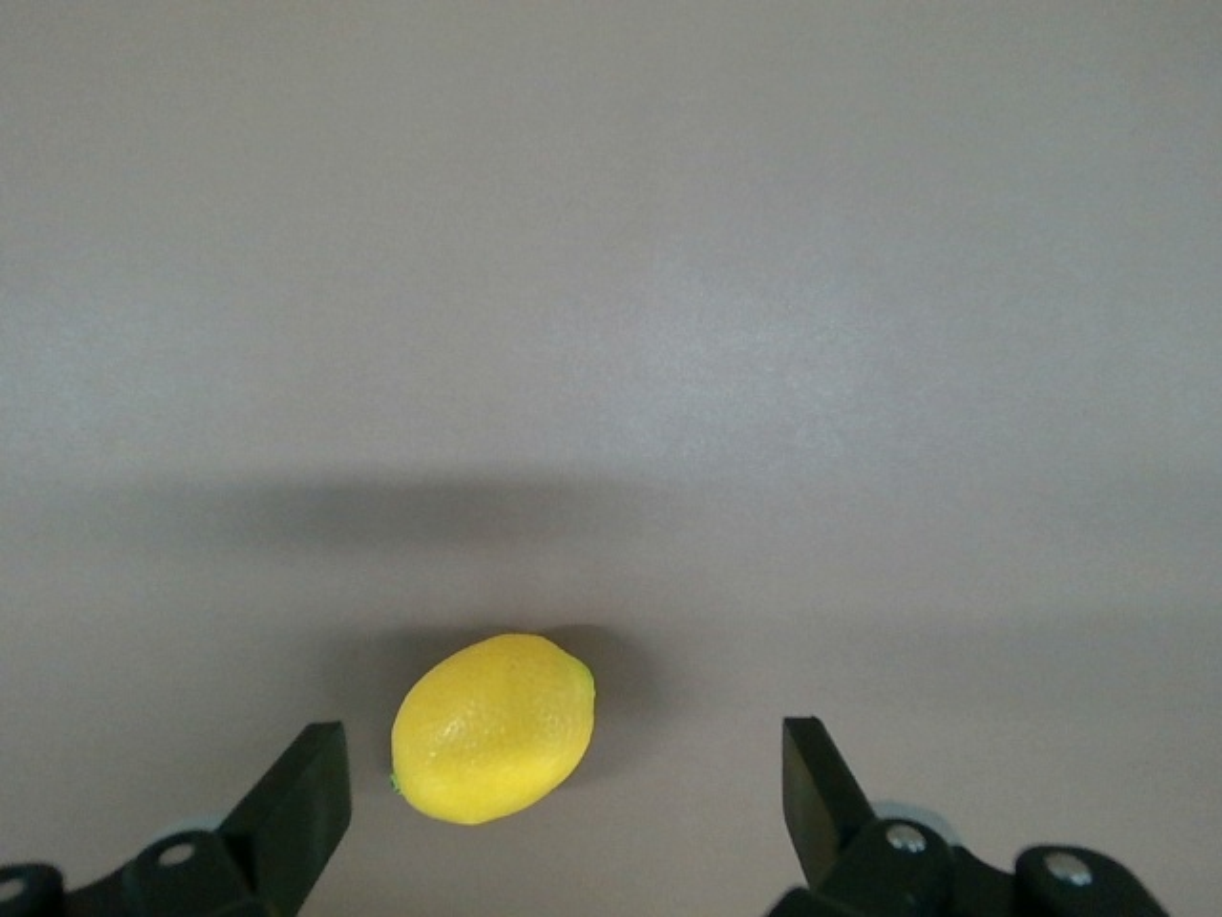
Give me the width of the lemon, please.
Answer: 82 millimeters
How far away from the viewer does the lemon sit?
Answer: 266 millimeters
